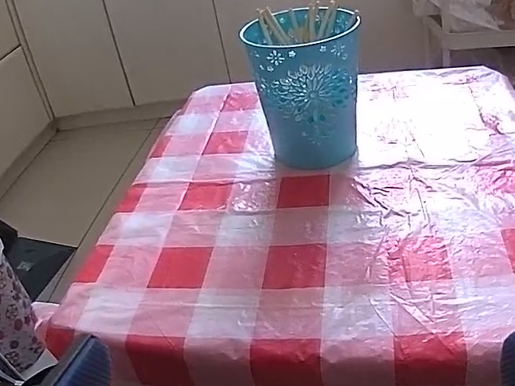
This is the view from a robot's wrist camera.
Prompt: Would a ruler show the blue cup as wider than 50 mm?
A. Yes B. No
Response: A

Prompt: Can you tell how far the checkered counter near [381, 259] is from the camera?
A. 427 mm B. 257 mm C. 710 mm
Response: A

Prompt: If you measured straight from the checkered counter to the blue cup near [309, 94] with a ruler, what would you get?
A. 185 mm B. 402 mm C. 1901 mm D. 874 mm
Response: A

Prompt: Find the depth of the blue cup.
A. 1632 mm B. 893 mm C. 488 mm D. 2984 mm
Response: C

